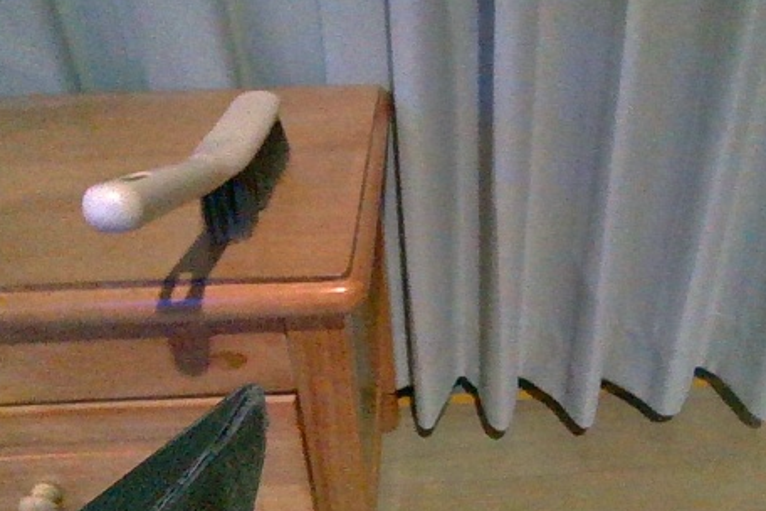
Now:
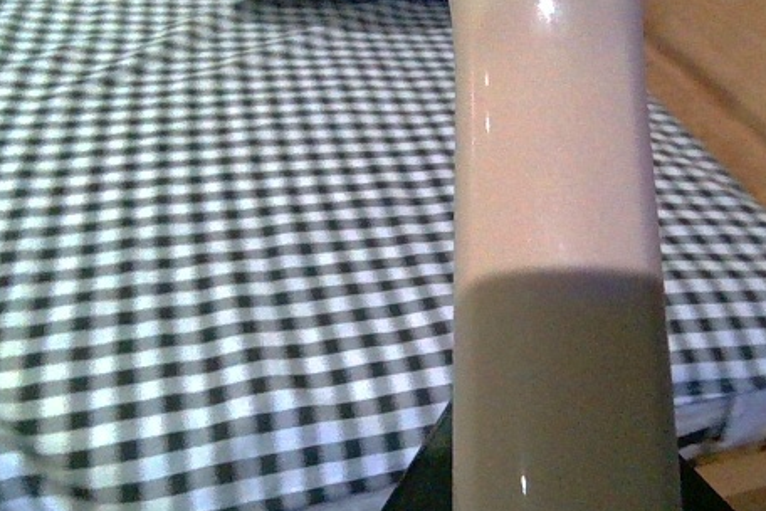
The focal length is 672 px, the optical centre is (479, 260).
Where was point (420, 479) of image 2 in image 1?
on the gripper
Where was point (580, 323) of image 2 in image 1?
moved
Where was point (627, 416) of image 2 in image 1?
moved
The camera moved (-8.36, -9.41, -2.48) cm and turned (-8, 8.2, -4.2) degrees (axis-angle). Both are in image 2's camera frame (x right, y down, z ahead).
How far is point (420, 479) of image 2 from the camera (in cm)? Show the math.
In image 1: it moves with the camera, so can't triangulate
Estimated depth ~ 8.1 cm
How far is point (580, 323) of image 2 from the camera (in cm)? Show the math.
In image 1: it moved, so can't triangulate
Estimated depth ~ 7.2 cm
